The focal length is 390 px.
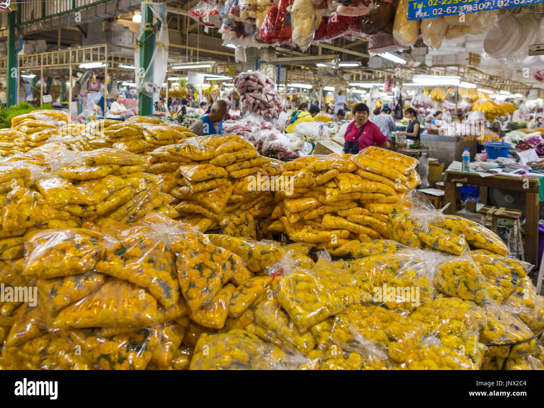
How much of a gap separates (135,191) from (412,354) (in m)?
1.47

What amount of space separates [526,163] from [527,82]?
1588cm

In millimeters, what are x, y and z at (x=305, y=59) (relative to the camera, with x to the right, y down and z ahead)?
(485, -2112, 5619)

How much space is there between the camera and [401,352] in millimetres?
1287

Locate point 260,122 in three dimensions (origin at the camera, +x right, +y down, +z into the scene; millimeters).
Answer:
(-175, -1278, 6058)

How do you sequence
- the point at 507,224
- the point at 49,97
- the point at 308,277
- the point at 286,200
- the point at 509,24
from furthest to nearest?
1. the point at 49,97
2. the point at 507,224
3. the point at 509,24
4. the point at 286,200
5. the point at 308,277

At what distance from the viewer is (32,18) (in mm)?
10592

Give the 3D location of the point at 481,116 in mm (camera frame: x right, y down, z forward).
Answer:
(6291, -2638, 11618)

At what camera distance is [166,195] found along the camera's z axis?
2179 mm

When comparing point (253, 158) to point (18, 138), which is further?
point (18, 138)

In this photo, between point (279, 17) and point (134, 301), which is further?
point (279, 17)

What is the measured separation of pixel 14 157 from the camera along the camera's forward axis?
1.97m

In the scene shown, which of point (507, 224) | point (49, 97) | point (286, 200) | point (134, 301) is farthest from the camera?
point (49, 97)

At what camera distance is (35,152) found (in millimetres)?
2272

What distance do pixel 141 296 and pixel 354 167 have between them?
149 cm

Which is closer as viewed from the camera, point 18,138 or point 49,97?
point 18,138

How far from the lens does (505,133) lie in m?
13.2

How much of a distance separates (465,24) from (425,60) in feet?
33.6

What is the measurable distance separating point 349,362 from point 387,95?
18123 millimetres

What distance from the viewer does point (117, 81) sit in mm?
15172

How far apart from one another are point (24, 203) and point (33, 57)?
11869 millimetres

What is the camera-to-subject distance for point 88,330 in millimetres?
1277

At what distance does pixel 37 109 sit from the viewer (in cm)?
536
